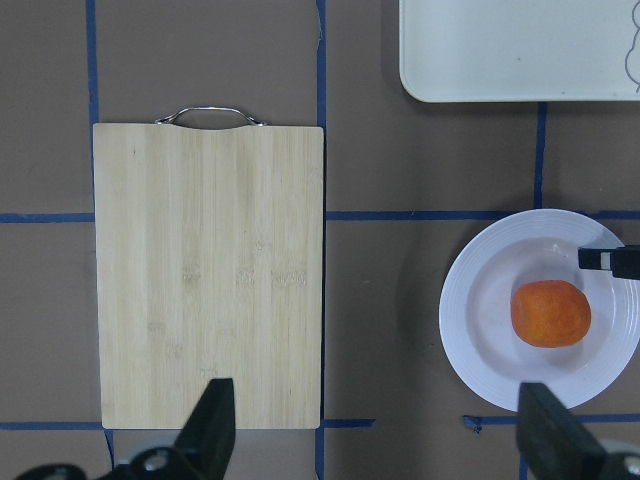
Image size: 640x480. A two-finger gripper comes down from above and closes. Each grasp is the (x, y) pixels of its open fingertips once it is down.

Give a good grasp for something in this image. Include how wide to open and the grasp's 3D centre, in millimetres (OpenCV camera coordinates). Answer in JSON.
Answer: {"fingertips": [[547, 272], [547, 351]], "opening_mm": 88, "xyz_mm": [240, 79, 496]}

